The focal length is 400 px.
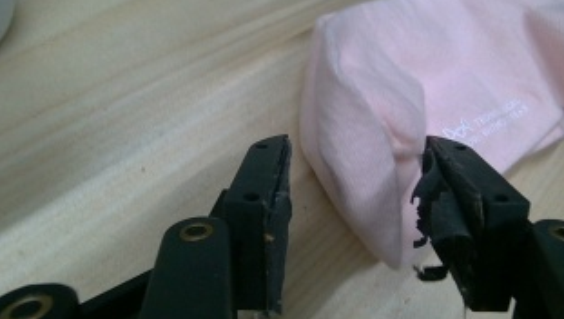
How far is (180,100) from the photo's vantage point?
0.125m

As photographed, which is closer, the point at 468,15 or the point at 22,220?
the point at 22,220

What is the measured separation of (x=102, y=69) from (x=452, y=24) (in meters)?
0.132

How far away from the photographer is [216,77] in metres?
0.131

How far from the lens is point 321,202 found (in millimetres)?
123

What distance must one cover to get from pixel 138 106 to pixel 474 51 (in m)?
0.129

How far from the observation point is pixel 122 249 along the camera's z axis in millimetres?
106

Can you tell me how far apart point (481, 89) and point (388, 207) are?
83mm

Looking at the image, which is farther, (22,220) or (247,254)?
(22,220)

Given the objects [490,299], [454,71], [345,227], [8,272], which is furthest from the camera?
[454,71]

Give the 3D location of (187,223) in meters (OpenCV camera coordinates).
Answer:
(-0.016, 0.011, 0.072)

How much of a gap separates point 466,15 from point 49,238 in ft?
0.548

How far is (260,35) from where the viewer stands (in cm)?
14.1

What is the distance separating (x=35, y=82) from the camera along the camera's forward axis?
11.7 cm

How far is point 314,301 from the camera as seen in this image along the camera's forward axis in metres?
0.111

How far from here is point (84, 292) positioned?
0.101 metres

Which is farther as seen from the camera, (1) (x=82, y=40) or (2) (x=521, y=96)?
(2) (x=521, y=96)

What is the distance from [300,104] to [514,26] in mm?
99

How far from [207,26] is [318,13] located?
43 millimetres

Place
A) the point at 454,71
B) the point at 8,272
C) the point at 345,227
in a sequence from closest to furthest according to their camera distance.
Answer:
the point at 8,272, the point at 345,227, the point at 454,71

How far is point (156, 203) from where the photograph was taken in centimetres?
11.2

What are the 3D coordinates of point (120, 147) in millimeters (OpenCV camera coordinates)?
(-45, -3, 115)

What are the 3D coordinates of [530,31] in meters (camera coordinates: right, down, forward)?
(0.103, -0.053, 0.152)
